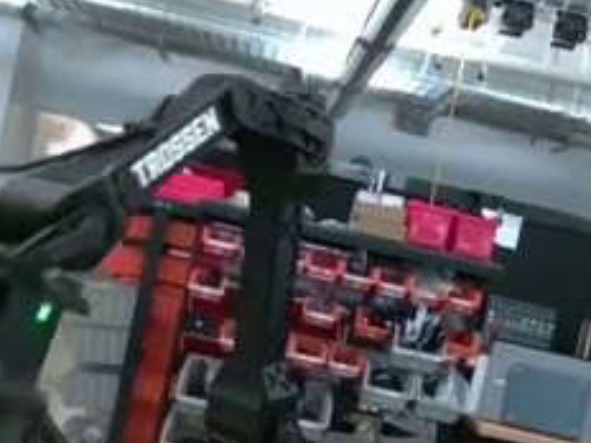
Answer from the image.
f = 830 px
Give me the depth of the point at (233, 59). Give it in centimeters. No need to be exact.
Its depth is about 500 cm.
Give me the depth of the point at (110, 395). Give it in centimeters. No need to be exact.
Its depth is about 274 cm.
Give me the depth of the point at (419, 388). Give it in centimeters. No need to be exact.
Its depth is about 235 cm.
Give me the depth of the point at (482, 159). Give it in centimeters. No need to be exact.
Its depth is about 489 cm.
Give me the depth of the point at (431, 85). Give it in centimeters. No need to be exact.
Its depth is about 496 cm.
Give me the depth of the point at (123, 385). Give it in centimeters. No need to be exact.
Its depth is about 269 cm.
